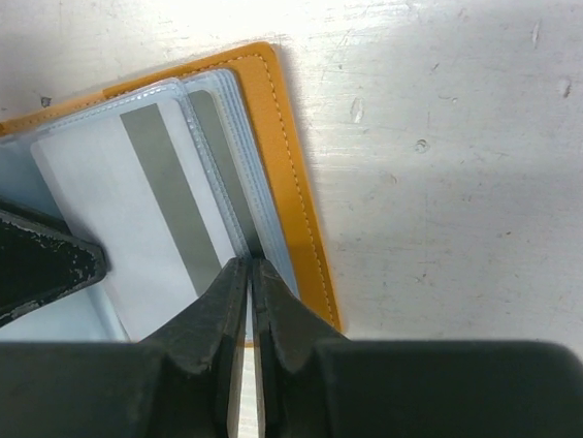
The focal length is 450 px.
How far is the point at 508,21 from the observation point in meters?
0.119

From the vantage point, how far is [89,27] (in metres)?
0.144

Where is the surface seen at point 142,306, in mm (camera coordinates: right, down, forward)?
(-57, 33, 167)

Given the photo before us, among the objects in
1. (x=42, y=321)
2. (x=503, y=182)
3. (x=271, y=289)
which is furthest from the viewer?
(x=42, y=321)

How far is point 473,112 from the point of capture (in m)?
0.129

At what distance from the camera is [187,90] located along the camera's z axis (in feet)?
0.443

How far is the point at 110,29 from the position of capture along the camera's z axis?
14.2 centimetres

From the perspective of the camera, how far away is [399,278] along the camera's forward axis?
15.0cm

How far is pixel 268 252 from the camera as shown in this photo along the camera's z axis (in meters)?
0.150

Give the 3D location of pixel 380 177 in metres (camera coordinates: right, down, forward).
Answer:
(0.027, -0.013, 0.141)

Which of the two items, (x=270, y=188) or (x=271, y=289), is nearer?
(x=271, y=289)

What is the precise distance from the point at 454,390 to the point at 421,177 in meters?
0.111

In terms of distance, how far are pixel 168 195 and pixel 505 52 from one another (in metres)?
0.107

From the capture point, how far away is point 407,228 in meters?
0.144

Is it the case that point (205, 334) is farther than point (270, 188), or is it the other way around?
point (270, 188)

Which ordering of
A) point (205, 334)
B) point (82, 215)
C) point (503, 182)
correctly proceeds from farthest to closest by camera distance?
point (82, 215), point (503, 182), point (205, 334)

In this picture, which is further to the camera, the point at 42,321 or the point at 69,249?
the point at 42,321

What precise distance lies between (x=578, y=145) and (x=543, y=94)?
0.017 meters

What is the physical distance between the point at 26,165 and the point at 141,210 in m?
0.048

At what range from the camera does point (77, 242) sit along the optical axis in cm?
14.7

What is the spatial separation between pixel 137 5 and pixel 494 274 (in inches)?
5.53

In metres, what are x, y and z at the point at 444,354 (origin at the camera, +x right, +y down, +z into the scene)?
(0.011, 0.010, 0.034)

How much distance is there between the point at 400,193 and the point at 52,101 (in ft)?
0.416
